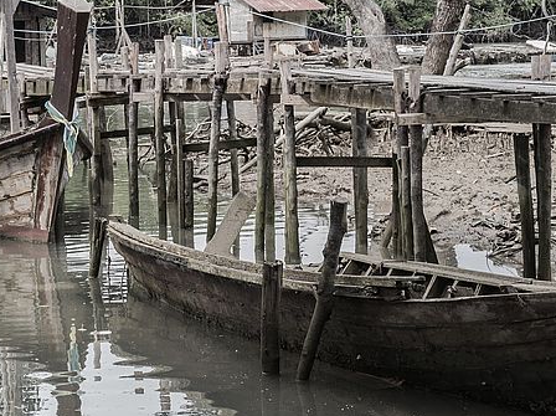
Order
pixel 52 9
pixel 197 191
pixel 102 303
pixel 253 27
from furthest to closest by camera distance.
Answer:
1. pixel 253 27
2. pixel 52 9
3. pixel 197 191
4. pixel 102 303

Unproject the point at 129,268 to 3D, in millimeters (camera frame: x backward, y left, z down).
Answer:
(-13576, 1585, 651)

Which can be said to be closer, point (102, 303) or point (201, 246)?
point (102, 303)

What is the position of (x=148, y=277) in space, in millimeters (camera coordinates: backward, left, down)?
(-12924, 1318, 708)

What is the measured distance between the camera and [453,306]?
360 inches

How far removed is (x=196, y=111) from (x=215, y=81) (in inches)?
1014

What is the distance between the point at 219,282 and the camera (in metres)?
11.3

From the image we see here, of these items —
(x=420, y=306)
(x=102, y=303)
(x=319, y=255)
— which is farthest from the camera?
(x=319, y=255)

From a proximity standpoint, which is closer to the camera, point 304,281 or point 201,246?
point 304,281

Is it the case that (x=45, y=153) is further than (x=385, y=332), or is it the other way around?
(x=45, y=153)

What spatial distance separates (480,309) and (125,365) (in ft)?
12.0

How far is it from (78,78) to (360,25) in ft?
14.0

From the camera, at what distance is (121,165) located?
26617 mm

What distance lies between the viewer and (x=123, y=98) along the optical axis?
1805 centimetres

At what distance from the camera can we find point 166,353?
11.6 meters

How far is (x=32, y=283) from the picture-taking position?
15032mm

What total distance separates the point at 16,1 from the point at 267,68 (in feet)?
13.9

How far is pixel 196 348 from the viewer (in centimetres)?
1160

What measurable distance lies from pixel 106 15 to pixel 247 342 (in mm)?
48477

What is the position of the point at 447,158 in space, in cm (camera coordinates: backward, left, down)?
(-2315, -302, -89)

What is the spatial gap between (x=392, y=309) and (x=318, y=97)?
5000mm

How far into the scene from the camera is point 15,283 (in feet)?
49.2

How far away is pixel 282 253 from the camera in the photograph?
16558 millimetres
